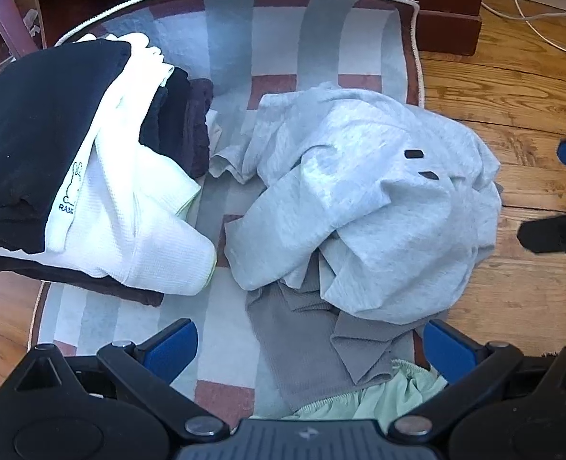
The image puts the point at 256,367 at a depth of 38.0 cm.
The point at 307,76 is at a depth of 50.6 cm.
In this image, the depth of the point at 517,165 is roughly 40.3 cm.
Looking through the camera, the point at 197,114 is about 41.4 cm away.
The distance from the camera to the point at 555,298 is 33.4 cm.
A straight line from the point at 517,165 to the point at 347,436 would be 47.7 cm long.
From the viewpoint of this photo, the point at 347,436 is 5.8 cm away.
